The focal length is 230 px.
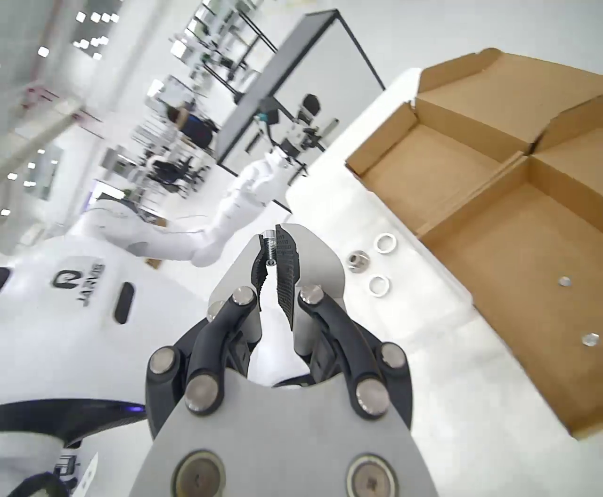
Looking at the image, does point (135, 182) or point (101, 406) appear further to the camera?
point (135, 182)

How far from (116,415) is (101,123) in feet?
21.974

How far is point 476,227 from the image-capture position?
1.287 ft

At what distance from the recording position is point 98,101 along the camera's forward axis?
15.403ft

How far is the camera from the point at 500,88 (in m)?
0.477

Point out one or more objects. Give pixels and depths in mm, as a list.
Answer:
- small threaded metal bolt (270, 241): 128 mm

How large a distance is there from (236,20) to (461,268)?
18.757 ft

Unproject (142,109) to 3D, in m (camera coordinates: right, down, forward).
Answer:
(-3.335, -2.930, 4.971)

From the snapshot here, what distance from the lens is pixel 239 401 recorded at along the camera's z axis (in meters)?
0.056

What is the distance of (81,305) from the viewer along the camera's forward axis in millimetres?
284

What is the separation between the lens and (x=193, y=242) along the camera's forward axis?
0.657 metres

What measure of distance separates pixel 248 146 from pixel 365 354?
42.22 inches

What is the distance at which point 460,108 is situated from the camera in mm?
441

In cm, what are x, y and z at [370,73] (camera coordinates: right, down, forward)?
(34.0, -70.9, 92.6)

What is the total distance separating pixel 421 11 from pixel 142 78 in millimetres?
5365

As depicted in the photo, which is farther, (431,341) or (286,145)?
(286,145)

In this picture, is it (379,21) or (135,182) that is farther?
(135,182)

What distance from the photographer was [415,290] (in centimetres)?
42.7
